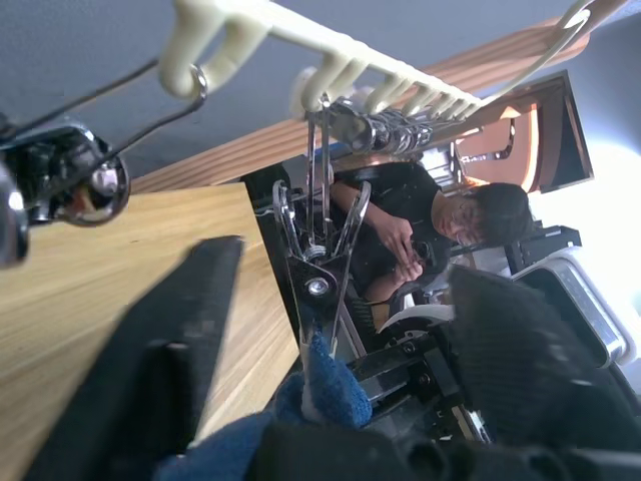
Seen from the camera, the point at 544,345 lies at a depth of 7.5 cm.
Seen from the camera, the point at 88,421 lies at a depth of 6.2 cm.
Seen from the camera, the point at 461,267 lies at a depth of 11.0 cm.
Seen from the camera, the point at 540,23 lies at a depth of 35.5 cm.
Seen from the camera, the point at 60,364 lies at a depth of 28.1 cm.
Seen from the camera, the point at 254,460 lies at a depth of 5.5 cm.
